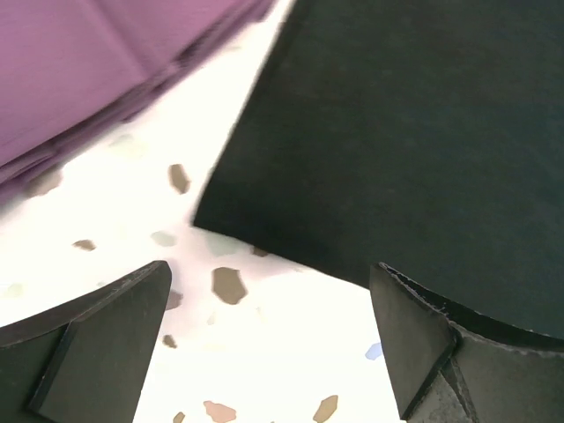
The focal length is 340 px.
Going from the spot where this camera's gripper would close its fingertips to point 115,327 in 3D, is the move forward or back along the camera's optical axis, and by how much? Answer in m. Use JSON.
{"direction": "back", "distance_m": 0.047}

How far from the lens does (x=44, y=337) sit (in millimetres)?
72

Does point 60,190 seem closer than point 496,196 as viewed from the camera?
Yes

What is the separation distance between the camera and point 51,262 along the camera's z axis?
152 mm

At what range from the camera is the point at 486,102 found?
0.179 m

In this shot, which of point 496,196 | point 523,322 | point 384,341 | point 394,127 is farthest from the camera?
point 523,322

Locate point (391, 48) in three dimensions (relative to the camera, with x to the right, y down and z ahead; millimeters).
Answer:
(50, -80, 163)

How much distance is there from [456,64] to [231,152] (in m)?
0.122

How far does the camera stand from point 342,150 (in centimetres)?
16.9

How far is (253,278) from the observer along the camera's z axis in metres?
0.173

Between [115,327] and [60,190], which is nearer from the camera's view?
[115,327]

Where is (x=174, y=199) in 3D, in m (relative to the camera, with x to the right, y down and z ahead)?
(-0.052, -0.007, 0.157)

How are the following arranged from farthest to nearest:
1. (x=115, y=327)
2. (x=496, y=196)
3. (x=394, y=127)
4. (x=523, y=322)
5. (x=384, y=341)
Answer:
(x=523, y=322)
(x=496, y=196)
(x=394, y=127)
(x=384, y=341)
(x=115, y=327)

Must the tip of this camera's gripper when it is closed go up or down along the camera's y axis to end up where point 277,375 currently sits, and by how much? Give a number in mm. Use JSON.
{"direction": "down", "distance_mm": 63}

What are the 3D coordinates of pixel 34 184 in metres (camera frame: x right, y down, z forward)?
(-0.107, -0.013, 0.144)

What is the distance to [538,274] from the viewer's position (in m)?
0.208

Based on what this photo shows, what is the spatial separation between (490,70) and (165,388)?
234 mm

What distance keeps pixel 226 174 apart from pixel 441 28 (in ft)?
0.415

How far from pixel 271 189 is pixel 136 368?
0.303 feet

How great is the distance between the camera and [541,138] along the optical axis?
0.625 ft

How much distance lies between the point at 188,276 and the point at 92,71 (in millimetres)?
95

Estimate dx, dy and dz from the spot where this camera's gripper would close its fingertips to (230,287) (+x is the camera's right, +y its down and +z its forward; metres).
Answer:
(-0.020, 0.012, 0.023)

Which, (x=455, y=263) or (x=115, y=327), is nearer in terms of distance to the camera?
(x=115, y=327)

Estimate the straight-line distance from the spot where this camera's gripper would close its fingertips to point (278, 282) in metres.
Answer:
0.029

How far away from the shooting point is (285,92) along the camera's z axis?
0.517 feet

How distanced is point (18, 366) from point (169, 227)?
98 millimetres

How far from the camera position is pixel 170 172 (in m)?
0.155
